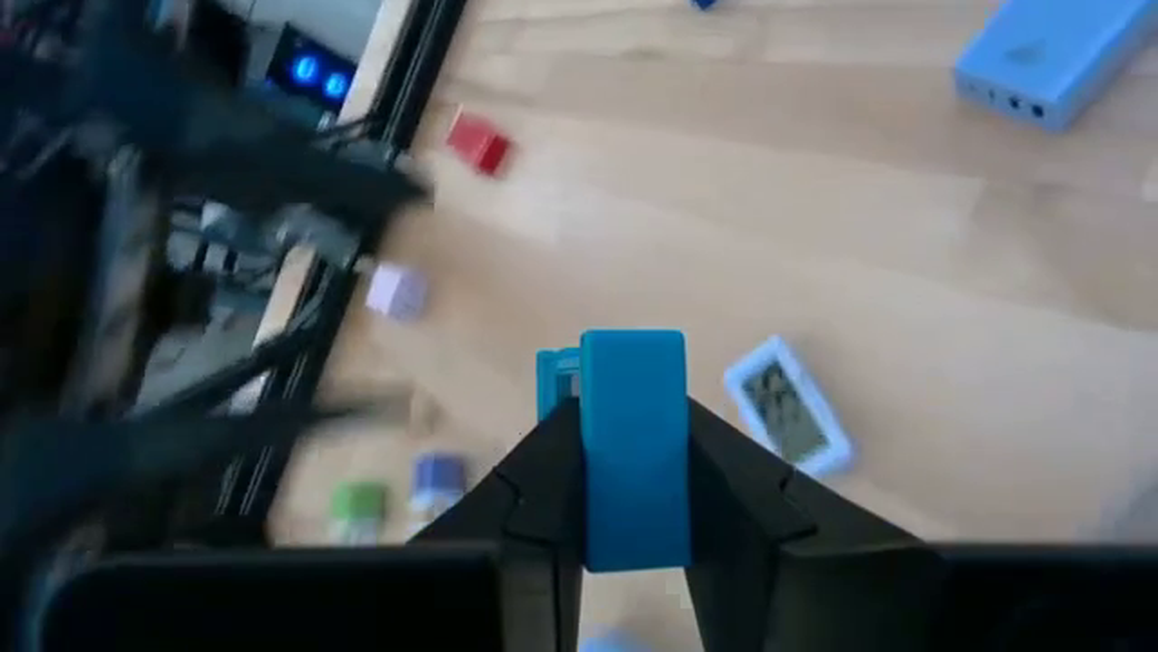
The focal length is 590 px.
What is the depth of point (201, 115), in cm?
13.8
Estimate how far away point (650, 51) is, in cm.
39.3
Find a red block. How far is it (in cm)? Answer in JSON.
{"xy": [476, 138], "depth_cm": 47.9}
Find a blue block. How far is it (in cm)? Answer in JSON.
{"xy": [1046, 55], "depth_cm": 22.0}
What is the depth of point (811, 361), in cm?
27.9
